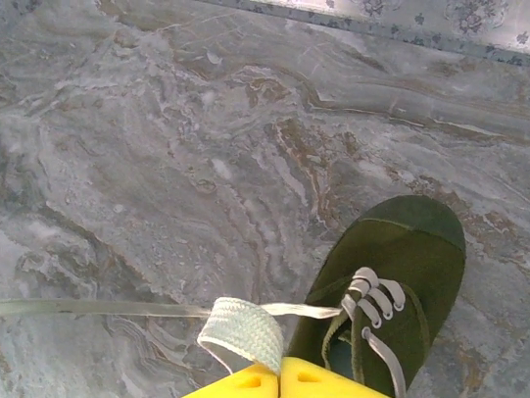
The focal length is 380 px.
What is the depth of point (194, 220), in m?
0.38
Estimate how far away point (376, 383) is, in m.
0.24
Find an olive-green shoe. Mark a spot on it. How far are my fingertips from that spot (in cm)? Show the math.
Where the fingertips would meet: pixel (278, 380), depth ≈ 9.3 cm
Olive-green shoe: pixel (392, 273), depth ≈ 27.9 cm
Forward = object depth − fingertip depth = 27.9 − 9.3 = 18.6 cm
Right of the fingertips ≈ 8.5 cm
Down from the fingertips ≈ -0.7 cm
Total distance = √(forward² + right² + down²) = √(18.6² + 8.5² + (-0.7)²) = 20.5 cm
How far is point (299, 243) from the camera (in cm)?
35.5
